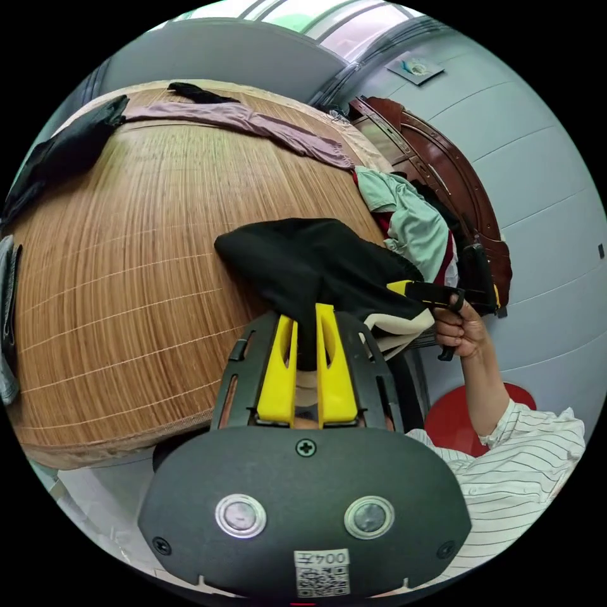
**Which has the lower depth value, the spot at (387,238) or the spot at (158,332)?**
the spot at (158,332)

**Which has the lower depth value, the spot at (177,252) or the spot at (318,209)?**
the spot at (177,252)

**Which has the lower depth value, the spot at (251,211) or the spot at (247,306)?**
the spot at (247,306)

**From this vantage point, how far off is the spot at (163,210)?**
227 millimeters

